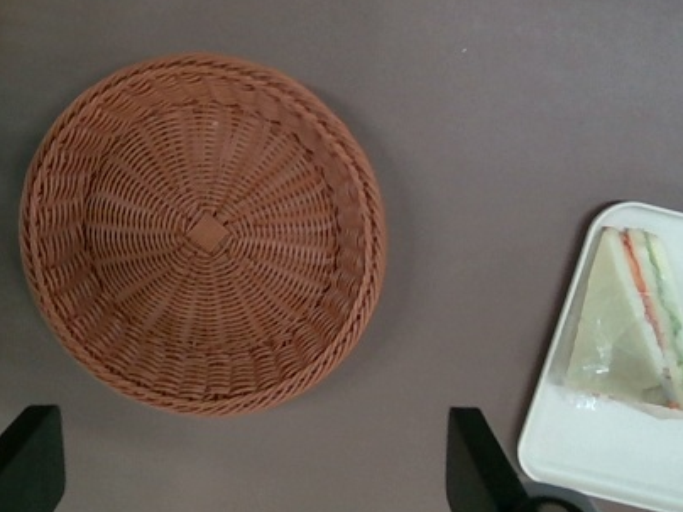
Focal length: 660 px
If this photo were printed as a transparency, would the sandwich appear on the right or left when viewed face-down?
left

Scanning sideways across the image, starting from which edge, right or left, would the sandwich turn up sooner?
right

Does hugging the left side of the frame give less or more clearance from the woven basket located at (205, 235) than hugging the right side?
less

